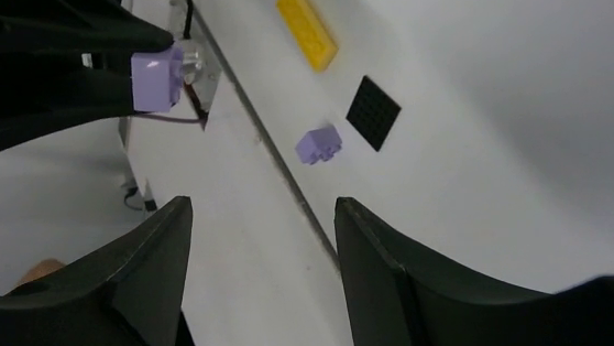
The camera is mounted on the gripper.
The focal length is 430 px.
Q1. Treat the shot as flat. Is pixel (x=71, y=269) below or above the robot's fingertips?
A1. below

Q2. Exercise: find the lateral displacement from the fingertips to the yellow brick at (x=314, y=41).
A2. 1.9 inches to the right

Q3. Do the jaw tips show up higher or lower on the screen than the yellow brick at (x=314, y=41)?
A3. lower

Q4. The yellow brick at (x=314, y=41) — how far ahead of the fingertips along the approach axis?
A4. 10.4 inches

